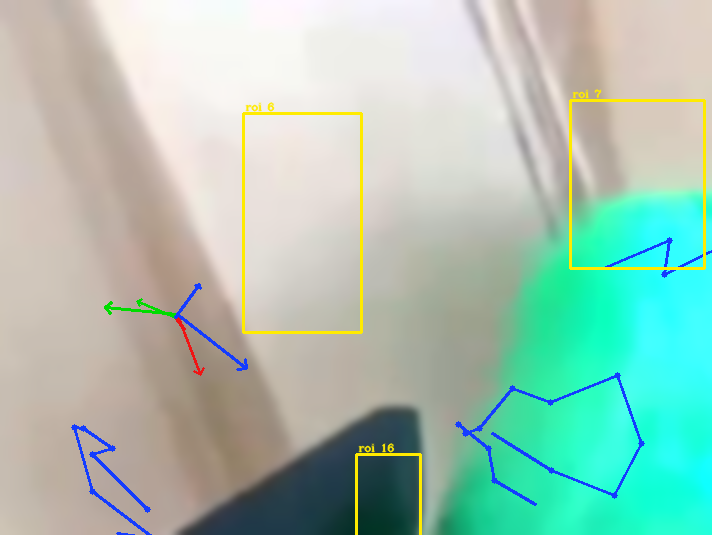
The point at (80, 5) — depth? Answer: 0.129 meters
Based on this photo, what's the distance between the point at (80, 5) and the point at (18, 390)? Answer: 0.046 meters
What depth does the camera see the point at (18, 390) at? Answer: 0.142 meters
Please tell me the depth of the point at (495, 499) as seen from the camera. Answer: 0.093 meters
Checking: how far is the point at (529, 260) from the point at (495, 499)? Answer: 0.038 meters
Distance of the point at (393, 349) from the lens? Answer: 0.130 meters
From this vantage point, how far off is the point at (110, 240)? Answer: 0.135 meters
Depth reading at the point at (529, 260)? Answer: 0.124 meters
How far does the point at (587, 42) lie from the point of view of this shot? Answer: 0.117 meters
